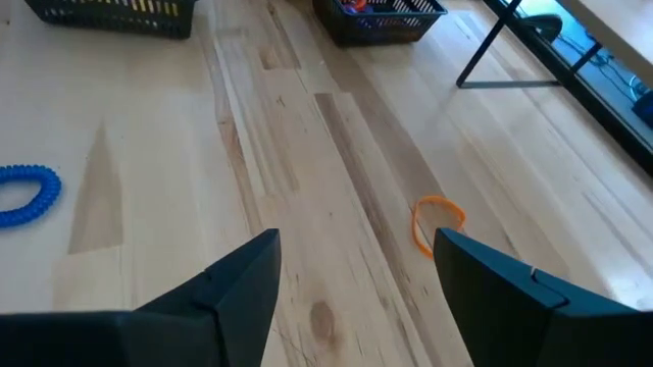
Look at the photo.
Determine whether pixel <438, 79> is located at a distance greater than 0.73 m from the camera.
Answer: nope
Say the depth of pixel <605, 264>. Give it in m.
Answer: 0.324 m
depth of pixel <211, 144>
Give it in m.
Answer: 0.286 m
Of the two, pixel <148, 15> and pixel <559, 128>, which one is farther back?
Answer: pixel <559, 128>
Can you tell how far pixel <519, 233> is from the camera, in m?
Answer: 0.319 m
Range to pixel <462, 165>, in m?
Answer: 0.351 m
